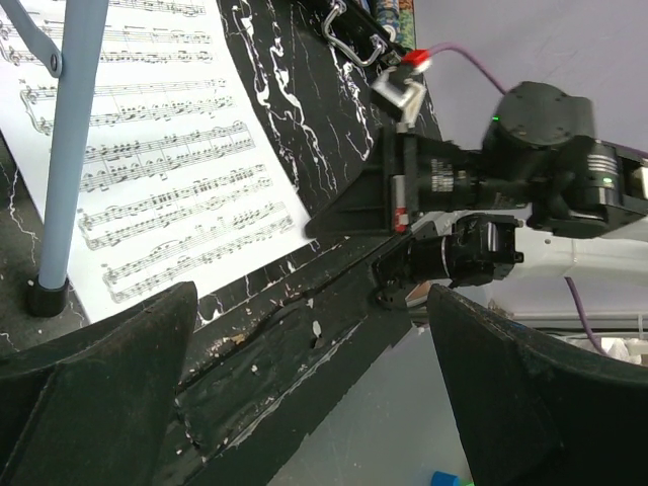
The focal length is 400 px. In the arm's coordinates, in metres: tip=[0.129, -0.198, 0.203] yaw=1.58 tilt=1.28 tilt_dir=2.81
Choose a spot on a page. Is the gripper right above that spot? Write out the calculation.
Page: at (187, 196)
Going straight down, the gripper lands at: (104, 316)
Error right in the image ≈ 0.052 m
Error up in the image ≈ 0.103 m
Image right, in the arm's axes = (cos(yaw), sin(yaw)) = (cos(1.58), sin(1.58)) = (-0.009, 1.000)
Image up, in the arm's axes = (-sin(yaw), cos(yaw)) = (-1.000, -0.009)
Move = error right × image right + error up × image up = 0.052 × (-0.009, 1.000) + 0.103 × (-1.000, -0.009) = (-0.103, 0.051) m
New position = tip + move = (0.129, -0.198) + (-0.103, 0.051) = (0.026, -0.147) m
Distance to move = √((-0.103)² + 0.051²) = 0.115 m
Lined up (within 0.02 m)? 0.115 ≥ 0.02, so no
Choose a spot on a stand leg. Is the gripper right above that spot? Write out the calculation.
Stand leg: at (84, 75)
Going straight down, the gripper lands at: (104, 316)
Error right in the image ≈ -0.070 m
Error up in the image ≈ 0.085 m
Image right, in the arm's axes = (cos(yaw), sin(yaw)) = (cos(1.58), sin(1.58)) = (-0.009, 1.000)
Image up, in the arm's axes = (-sin(yaw), cos(yaw)) = (-1.000, -0.009)
Move = error right × image right + error up × image up = -0.070 × (-0.009, 1.000) + 0.085 × (-1.000, -0.009) = (-0.084, -0.071) m
New position = tip + move = (0.129, -0.198) + (-0.084, -0.071) = (0.045, -0.269) m
Distance to move = √((-0.084)² + (-0.071)²) = 0.110 m
Lined up (within 0.02 m)? 0.110 ≥ 0.02, so no
